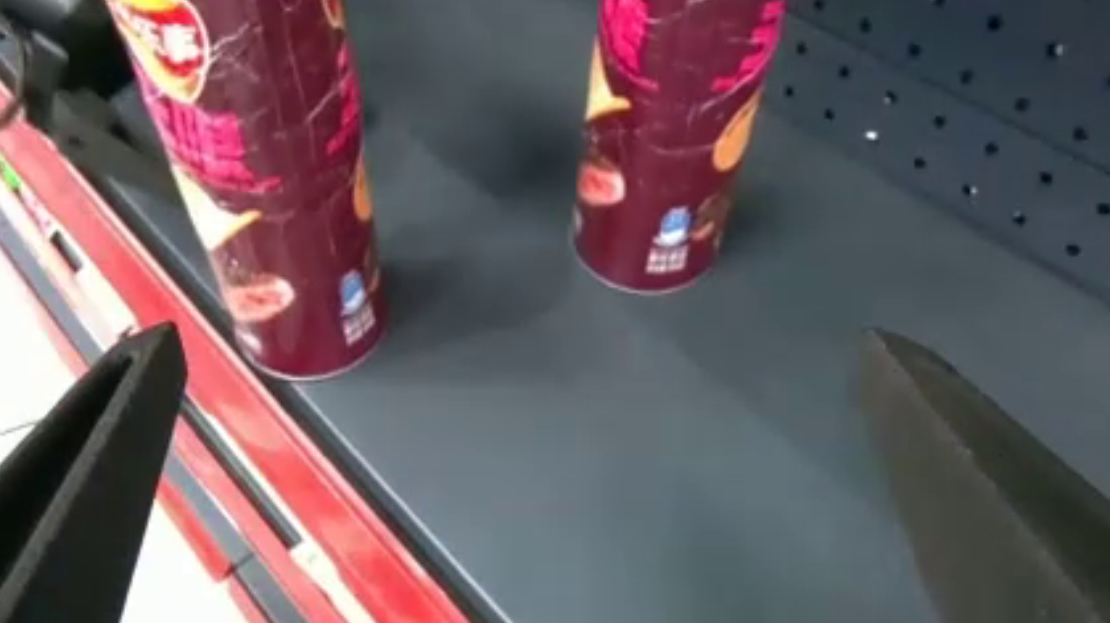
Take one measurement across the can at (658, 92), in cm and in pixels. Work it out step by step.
Actual span: about 5.7 cm
Endpoints: (591, 85), (756, 104)
Span in the image = sqrt((756 - 591)^2 + (104 - 85)^2) = 166 px
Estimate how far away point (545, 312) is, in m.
0.36
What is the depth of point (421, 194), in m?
0.41
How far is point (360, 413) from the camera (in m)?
0.34
